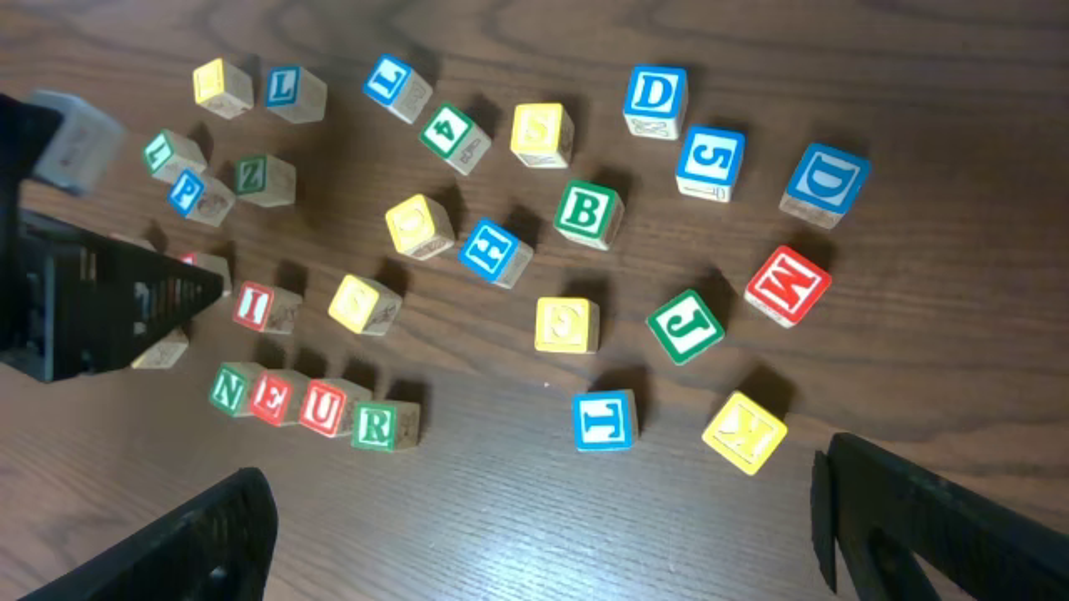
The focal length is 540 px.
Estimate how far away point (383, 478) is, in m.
0.363
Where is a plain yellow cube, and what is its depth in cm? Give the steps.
Location: (543, 131)
Opposite edges: (513, 136), (573, 136)
Span in pixels = 573 - 513 = 60 px
Actual span ≈ 3.8 cm
Distance = focal length * actual span / span in pixels = 540 * 3.8 / 60 = 34.2 cm
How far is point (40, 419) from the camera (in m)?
0.486
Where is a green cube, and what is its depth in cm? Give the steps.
Location: (588, 219)
Opposite edges: (559, 204), (618, 224)
Span in pixels = sqrt((618 - 559)^2 + (224 - 204)^2) = 62 px
Actual span ≈ 3.6 cm
Distance = focal length * actual span / span in pixels = 540 * 3.6 / 62 = 31.4 cm
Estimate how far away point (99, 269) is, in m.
0.255
